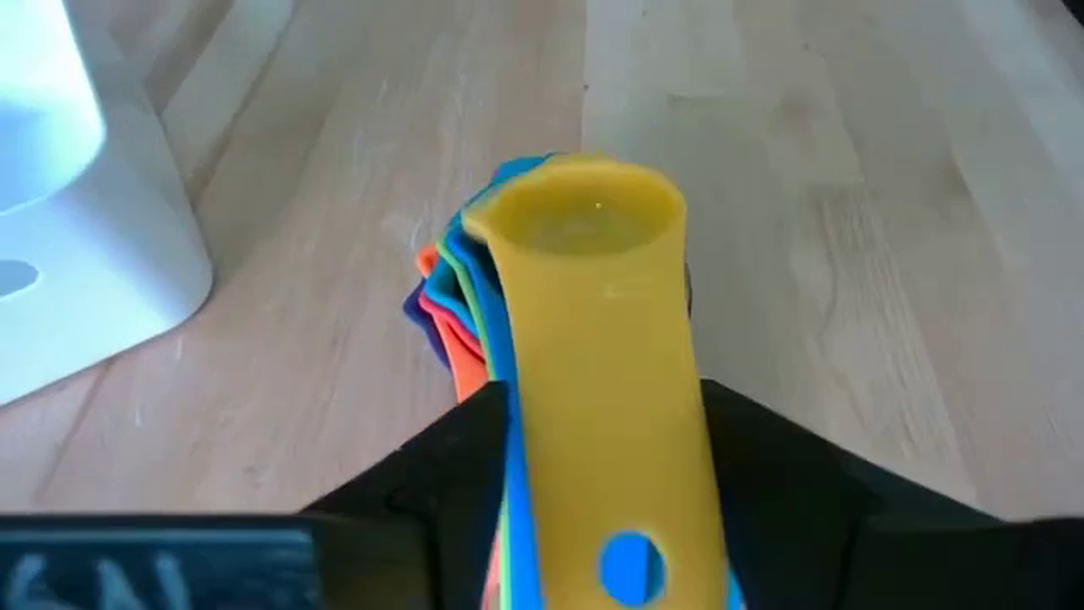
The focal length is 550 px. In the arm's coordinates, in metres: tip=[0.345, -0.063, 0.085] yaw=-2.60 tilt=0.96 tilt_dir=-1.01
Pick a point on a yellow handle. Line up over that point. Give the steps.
Yellow handle: pixel (602, 382)
Where the gripper would land: (598, 401)
Error right in the image ≈ 0.000 m
Error up in the image ≈ -0.004 m
Image right, in the arm's axes = (cos(yaw), sin(yaw)) = (cos(-2.60), sin(-2.60)) = (-0.857, -0.516)
Image up, in the arm's axes = (-sin(yaw), cos(yaw)) = (0.516, -0.857)
Move = error right × image right + error up × image up = 0.000 × (-0.857, -0.516) + (-0.004) × (0.516, -0.857) = (-0.002, 0.003) m
Goal = tip + move = (0.345, -0.063) + (-0.002, 0.003) = (0.343, -0.060) m
Length of the move = √((-0.002)² + 0.003²) = 0.004 m
Lined up to begin with (within 0.02 m)? 0.004 < 0.02, so yes
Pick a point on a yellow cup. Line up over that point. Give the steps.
Yellow cup: pixel (585, 216)
Where the gripper would land: (598, 401)
Error right in the image ≈ -0.001 m
Error up in the image ≈ 0.035 m
Image right, in the arm's axes = (cos(yaw), sin(yaw)) = (cos(-2.60), sin(-2.60)) = (-0.857, -0.516)
Image up, in the arm's axes = (-sin(yaw), cos(yaw)) = (0.516, -0.857)
Move = error right × image right + error up × image up = -0.001 × (-0.857, -0.516) + 0.035 × (0.516, -0.857) = (0.019, -0.029) m
Goal = tip + move = (0.345, -0.063) + (0.019, -0.029) = (0.364, -0.092) m
Length of the move = √(0.019² + (-0.029)²) = 0.035 m
Lined up to begin with (within 0.02 m)? 0.035 ≥ 0.02, so no
